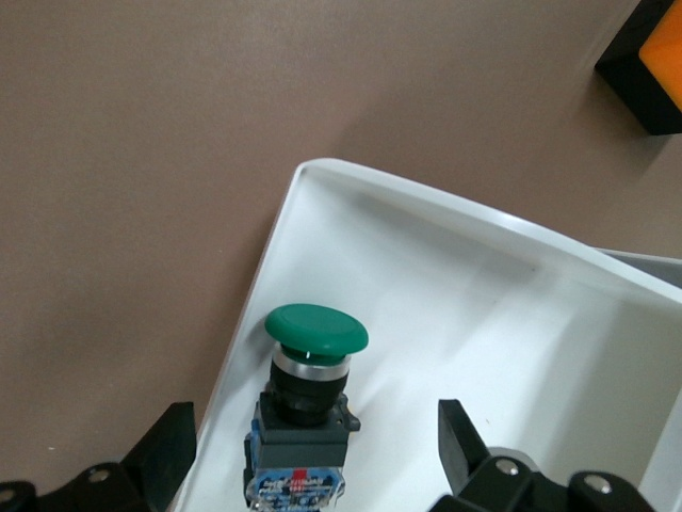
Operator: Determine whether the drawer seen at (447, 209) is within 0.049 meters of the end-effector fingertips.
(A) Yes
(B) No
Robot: B
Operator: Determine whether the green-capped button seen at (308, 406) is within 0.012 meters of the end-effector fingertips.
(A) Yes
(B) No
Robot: B
